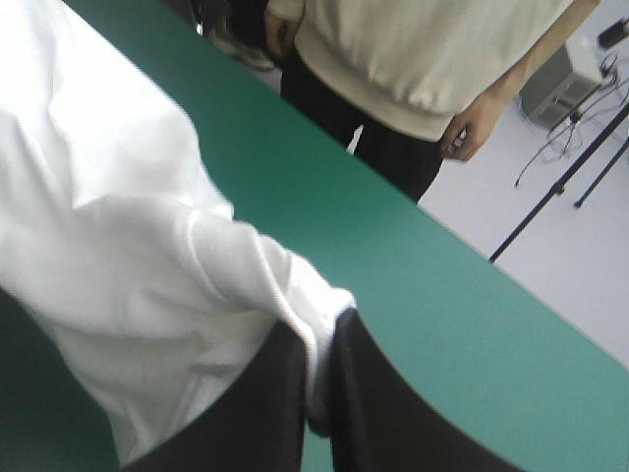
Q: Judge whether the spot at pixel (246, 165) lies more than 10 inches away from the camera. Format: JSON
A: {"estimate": true}
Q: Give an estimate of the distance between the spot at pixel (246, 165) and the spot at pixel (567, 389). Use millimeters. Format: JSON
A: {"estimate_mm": 508}
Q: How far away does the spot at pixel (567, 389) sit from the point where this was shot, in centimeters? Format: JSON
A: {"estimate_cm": 63.4}
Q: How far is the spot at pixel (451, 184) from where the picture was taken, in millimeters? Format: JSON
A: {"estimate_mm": 1970}
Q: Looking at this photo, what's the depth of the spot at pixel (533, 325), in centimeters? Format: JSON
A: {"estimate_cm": 67.2}
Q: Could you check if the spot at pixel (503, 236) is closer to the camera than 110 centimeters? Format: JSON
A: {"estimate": false}
